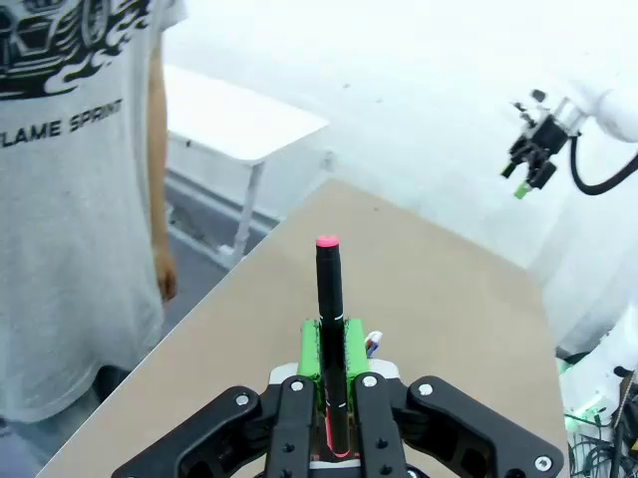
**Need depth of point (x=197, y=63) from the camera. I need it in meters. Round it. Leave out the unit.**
1.8

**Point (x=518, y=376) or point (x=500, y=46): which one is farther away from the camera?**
point (x=500, y=46)

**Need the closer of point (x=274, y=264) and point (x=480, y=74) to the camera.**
point (x=274, y=264)

